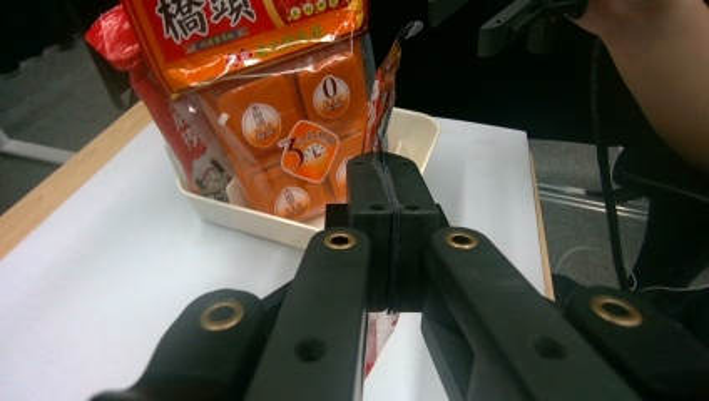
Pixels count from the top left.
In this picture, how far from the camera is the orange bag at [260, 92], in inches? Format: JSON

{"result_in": 11.5}

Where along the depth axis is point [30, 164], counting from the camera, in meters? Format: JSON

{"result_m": 1.438}

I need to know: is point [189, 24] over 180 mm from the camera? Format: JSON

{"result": true}

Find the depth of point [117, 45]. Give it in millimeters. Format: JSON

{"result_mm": 237}

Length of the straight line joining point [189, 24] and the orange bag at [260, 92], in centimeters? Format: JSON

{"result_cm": 6.7}

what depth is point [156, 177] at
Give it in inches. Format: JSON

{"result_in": 16.9}

